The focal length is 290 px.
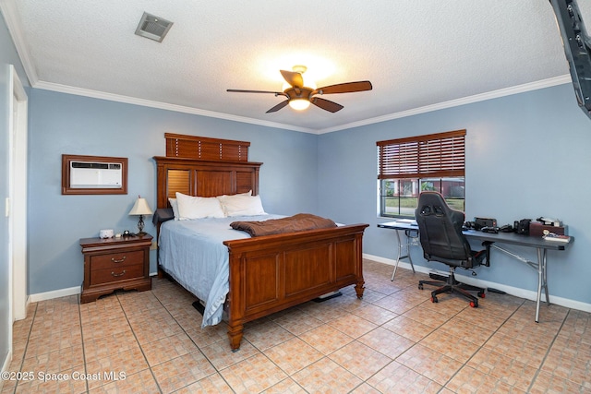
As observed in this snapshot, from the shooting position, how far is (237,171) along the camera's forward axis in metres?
4.86

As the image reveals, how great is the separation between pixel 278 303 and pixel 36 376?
5.74 ft

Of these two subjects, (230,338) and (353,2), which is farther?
(230,338)

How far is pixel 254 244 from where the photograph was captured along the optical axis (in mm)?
2355

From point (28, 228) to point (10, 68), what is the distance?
76.2 inches

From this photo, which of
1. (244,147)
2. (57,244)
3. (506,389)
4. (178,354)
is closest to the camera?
(506,389)

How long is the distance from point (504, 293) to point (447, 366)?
2.06 metres

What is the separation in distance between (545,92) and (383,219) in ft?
8.61

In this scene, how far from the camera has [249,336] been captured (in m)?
2.53

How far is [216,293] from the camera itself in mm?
2311

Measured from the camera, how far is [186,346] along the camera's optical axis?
2.36 metres

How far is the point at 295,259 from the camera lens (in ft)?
8.93

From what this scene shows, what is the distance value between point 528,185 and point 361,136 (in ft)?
8.46

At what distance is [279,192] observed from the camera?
549cm

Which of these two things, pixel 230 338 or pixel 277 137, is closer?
pixel 230 338

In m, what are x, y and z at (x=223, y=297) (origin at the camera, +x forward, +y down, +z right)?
(2.30, 0.81, -0.58)

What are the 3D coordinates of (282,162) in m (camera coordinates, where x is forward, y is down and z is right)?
(5.53, -0.66, -0.26)

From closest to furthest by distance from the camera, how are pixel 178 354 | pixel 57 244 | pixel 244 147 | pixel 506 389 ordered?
pixel 506 389
pixel 178 354
pixel 57 244
pixel 244 147

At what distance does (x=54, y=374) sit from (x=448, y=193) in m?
4.69

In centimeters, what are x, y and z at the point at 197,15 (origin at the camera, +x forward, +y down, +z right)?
(206, -131, -71)

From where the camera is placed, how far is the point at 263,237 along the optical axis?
2.44m

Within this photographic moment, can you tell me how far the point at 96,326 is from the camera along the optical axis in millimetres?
2680
